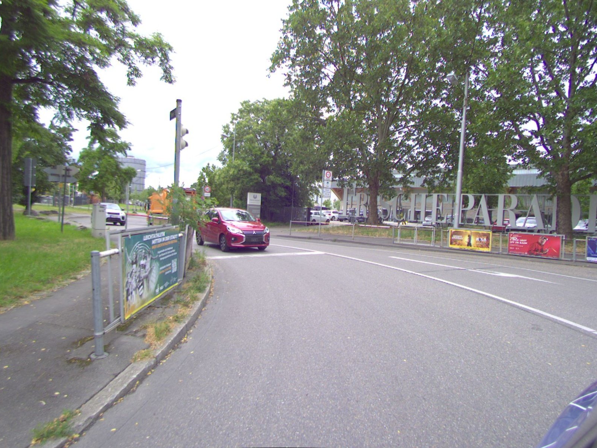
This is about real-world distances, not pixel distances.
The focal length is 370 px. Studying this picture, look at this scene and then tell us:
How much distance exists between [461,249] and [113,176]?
56727 millimetres

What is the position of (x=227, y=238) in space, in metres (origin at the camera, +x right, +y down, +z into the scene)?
(-2.38, 0.45, 12.25)

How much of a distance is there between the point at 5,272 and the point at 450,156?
28749 mm

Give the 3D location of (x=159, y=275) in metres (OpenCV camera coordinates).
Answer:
(-1.86, 0.67, 4.90)

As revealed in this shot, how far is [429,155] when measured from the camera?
29126 mm

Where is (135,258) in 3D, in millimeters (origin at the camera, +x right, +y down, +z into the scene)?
(-1823, 374, 4073)

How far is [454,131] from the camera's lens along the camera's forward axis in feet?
86.7

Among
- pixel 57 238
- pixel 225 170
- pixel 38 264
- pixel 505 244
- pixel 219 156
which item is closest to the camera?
pixel 38 264

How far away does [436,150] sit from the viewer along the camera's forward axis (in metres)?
30.3

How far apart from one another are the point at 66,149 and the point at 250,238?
3858 cm

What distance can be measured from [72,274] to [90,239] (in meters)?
5.05

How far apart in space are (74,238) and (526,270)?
13.0 meters

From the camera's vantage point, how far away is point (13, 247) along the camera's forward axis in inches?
323

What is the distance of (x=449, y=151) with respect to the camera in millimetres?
29584

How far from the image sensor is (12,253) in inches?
286

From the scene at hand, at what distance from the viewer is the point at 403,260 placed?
11331 mm

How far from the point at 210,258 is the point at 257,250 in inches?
106

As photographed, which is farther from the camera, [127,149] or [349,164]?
[127,149]

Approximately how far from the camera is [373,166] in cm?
2768

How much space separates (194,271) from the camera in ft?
22.9

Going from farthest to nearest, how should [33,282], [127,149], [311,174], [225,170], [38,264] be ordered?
[127,149] > [225,170] > [311,174] > [38,264] > [33,282]

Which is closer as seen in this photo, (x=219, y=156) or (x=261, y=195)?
(x=261, y=195)

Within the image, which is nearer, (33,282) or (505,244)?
(33,282)
